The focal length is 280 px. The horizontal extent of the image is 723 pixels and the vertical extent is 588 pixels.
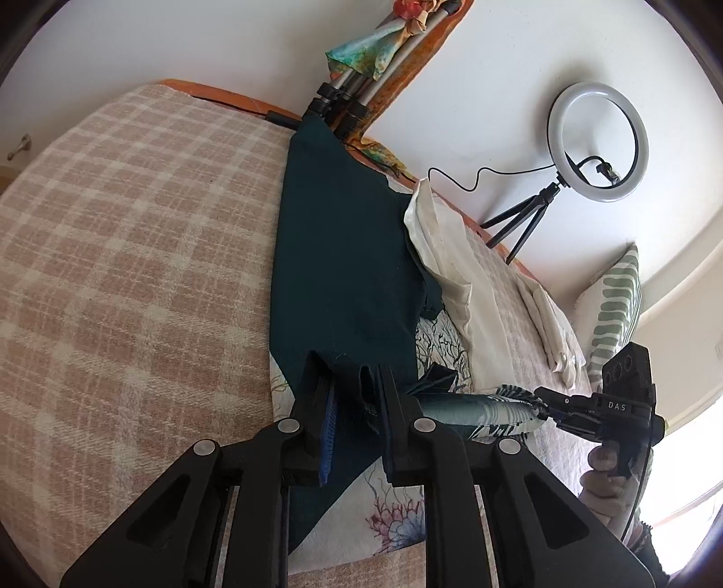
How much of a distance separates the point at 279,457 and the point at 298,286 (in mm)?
123

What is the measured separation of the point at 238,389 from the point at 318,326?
6.1 centimetres

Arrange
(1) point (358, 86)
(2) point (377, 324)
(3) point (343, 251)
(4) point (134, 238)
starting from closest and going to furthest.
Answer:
1. (4) point (134, 238)
2. (2) point (377, 324)
3. (3) point (343, 251)
4. (1) point (358, 86)

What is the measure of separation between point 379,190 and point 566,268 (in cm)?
75.5

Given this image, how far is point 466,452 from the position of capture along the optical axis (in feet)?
0.207

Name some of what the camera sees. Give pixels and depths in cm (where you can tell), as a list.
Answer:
- plaid pink blanket (126, 272): 11.6 cm
- folded tripod (348, 91): 29.7 cm
- green-striped pillow (615, 312)

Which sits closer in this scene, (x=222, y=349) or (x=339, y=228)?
(x=222, y=349)

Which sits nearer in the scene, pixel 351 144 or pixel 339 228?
pixel 339 228

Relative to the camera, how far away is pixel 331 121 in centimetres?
33.7

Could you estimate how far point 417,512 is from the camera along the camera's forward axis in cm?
13.0

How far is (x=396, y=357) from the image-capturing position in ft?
0.607

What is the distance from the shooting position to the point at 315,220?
22.0 cm

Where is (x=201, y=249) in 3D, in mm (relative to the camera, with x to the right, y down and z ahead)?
(-98, -32, 153)

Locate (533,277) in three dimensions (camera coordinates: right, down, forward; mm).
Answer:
(536, -69, 723)

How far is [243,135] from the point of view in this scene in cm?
24.5

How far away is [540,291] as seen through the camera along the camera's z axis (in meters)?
0.424

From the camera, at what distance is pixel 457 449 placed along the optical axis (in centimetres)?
6.4

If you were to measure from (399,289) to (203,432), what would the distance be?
0.586ft
